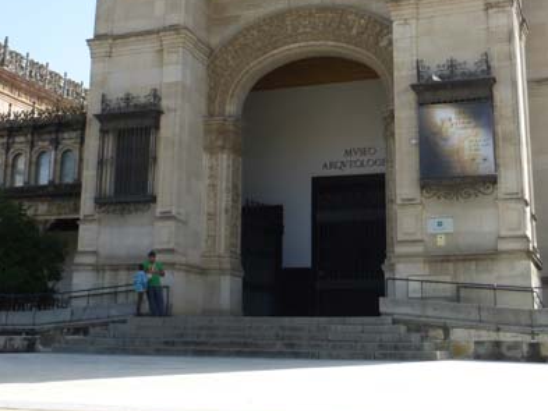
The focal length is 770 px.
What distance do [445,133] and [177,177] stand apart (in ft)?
23.9

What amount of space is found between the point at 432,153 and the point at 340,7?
618 cm

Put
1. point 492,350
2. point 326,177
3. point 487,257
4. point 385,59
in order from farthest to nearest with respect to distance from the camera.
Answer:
point 326,177 > point 385,59 > point 487,257 > point 492,350

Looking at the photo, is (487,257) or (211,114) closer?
(487,257)

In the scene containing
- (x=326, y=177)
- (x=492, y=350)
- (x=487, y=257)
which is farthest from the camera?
(x=326, y=177)

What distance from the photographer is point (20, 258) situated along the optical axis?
2225 centimetres

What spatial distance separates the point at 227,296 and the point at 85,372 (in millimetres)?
11095

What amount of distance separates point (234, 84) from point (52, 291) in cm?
781

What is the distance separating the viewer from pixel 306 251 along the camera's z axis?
25170 mm

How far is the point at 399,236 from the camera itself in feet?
59.4

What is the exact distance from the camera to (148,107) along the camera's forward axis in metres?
21.0

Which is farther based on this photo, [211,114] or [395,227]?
[211,114]

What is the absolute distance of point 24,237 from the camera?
22.6 meters

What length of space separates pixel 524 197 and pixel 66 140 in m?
19.0

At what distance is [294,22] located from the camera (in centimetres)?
2248

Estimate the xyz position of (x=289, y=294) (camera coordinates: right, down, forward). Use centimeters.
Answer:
(50, 282, 2505)

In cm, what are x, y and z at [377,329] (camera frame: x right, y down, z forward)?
(191, 228, 1452)

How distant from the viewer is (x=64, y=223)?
28695 millimetres

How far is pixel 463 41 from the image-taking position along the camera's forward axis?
18.3 m

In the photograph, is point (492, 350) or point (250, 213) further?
point (250, 213)

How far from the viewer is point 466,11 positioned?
18415 mm

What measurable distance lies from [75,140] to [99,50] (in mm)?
8757

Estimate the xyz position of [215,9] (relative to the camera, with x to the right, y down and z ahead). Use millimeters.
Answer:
(-1813, -6078, 23379)
